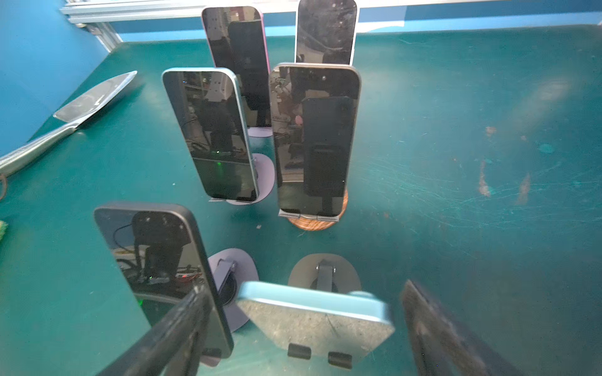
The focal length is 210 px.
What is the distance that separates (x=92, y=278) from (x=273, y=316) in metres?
0.30

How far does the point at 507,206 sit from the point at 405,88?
0.23 m

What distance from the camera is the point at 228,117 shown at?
0.665 feet

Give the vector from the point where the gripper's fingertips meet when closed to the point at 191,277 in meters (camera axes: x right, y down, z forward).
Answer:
(-0.078, 0.019, 0.055)

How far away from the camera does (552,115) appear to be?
1.072ft

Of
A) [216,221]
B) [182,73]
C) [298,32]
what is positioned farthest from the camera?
[216,221]

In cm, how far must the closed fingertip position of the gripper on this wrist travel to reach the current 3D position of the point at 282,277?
16.7

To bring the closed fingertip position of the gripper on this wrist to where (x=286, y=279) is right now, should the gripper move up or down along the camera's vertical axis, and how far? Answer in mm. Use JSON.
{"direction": "down", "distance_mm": 66}

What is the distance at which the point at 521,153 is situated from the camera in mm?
298

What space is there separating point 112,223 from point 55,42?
61.4cm

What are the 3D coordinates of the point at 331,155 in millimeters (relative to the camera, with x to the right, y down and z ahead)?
(26, -15, 193)

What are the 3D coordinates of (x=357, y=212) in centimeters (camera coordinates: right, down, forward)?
(7.1, 4.9, 27.8)

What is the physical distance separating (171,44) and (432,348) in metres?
0.72

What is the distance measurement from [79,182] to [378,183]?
1.554ft

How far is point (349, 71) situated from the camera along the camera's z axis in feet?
0.50

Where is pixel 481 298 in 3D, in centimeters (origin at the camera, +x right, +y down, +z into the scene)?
(18.5, 12.3, 21.9)

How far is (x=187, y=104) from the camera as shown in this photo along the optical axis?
200 mm

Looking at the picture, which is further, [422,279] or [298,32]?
[298,32]

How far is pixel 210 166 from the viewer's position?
241mm

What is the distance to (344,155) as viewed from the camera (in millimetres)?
191

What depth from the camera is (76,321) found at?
9.55 inches

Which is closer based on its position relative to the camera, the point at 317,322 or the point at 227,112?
the point at 317,322

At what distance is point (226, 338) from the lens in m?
0.17

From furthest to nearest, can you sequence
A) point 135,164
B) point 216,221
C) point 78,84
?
point 78,84
point 135,164
point 216,221

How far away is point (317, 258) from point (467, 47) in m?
0.50

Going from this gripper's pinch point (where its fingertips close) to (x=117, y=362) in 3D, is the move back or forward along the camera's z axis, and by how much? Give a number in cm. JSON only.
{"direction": "back", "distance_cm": 3.7}
